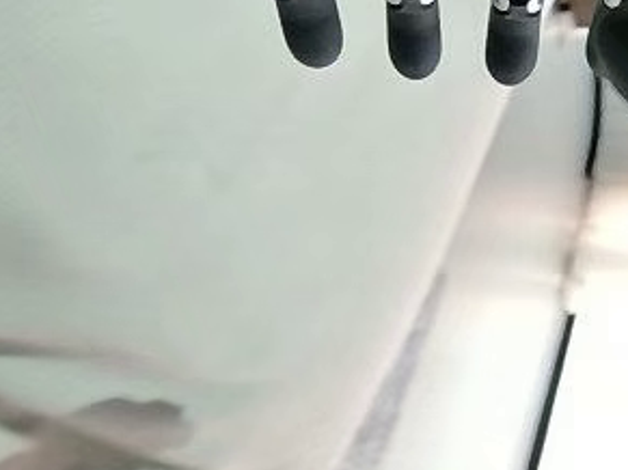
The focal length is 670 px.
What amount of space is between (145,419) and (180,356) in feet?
0.19

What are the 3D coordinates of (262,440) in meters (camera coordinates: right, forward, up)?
(-0.032, 0.505, -0.149)

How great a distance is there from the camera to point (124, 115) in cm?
35.0

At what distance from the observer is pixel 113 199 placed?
0.36 meters

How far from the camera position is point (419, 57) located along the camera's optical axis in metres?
0.17

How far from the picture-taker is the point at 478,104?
61.4 cm

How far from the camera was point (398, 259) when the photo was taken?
547 millimetres

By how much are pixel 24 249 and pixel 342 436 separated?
12.46 inches

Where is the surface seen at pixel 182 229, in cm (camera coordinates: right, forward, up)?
(-6.8, 39.2, 0.2)

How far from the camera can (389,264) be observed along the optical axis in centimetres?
54.0

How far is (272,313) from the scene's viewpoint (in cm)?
45.4

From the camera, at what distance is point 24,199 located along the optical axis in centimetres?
34.4

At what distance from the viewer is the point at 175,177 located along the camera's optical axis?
0.38 m

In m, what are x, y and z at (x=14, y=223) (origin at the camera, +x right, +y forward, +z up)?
(-0.135, 0.350, 0.005)
